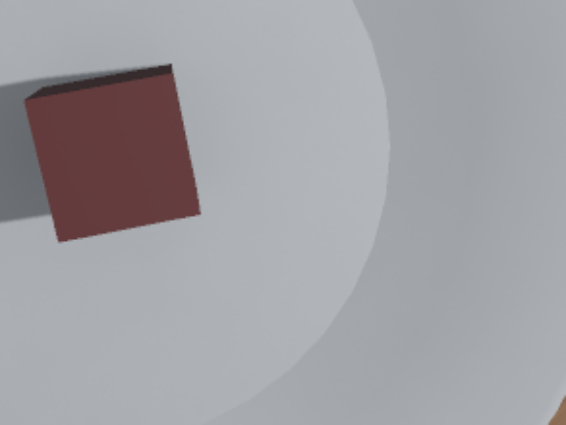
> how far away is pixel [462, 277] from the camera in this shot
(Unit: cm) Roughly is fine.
approx. 23 centimeters
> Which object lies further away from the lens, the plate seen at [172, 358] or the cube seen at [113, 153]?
the plate
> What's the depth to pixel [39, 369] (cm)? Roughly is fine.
approx. 23 centimeters
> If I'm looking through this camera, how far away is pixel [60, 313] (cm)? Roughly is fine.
approx. 23 centimeters
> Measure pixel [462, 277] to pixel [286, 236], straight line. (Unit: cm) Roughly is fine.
approx. 4 centimeters
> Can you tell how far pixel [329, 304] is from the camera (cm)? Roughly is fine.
approx. 23 centimeters
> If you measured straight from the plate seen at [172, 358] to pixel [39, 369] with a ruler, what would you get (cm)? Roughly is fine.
approx. 3 centimeters
